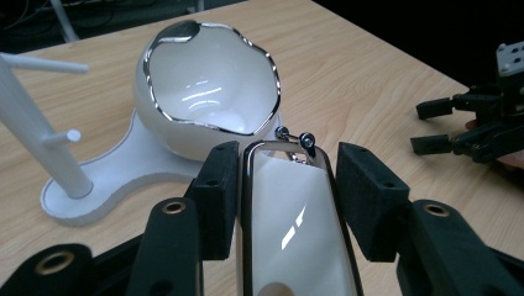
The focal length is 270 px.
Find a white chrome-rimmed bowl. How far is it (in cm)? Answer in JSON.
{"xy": [208, 84], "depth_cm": 28.8}
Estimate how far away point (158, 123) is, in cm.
20.9
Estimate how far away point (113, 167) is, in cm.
25.4
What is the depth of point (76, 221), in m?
0.223
